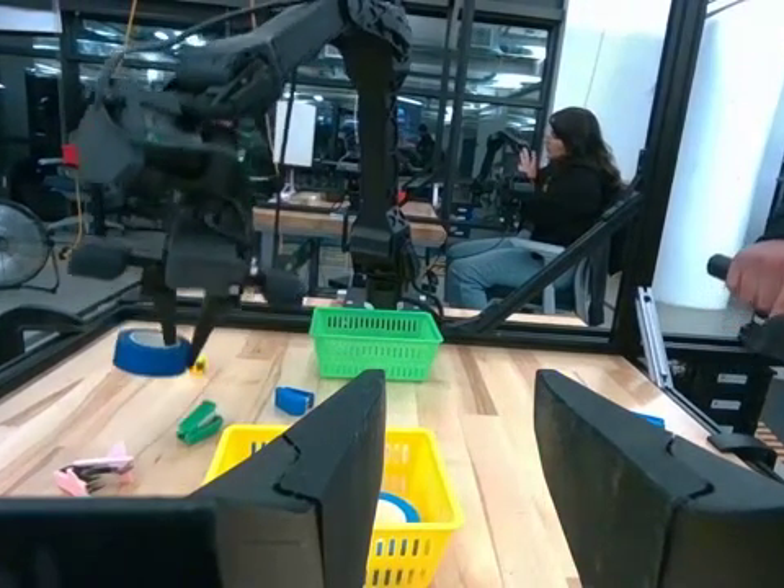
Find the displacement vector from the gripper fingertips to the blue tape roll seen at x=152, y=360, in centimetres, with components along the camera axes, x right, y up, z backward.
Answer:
(-23.6, -3.3, -34.3)
